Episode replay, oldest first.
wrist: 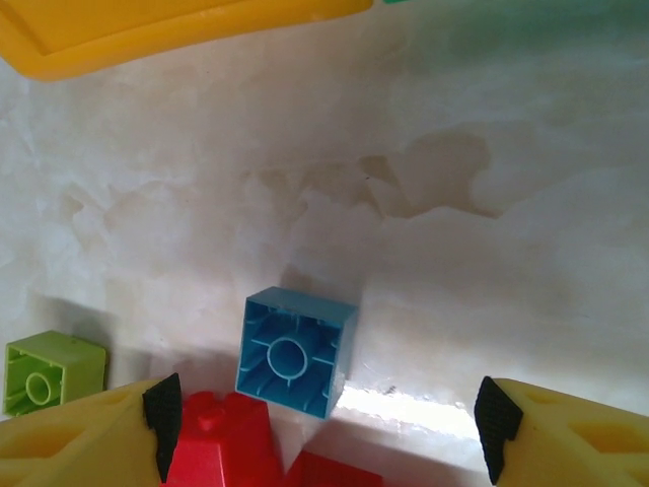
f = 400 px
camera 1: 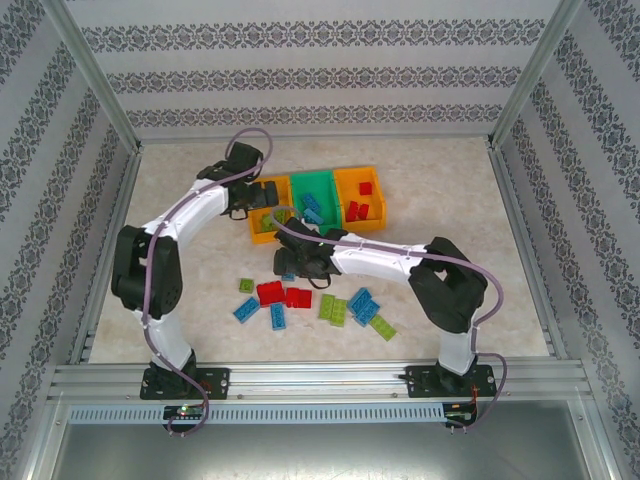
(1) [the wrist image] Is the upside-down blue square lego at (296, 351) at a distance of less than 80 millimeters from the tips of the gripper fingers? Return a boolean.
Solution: True
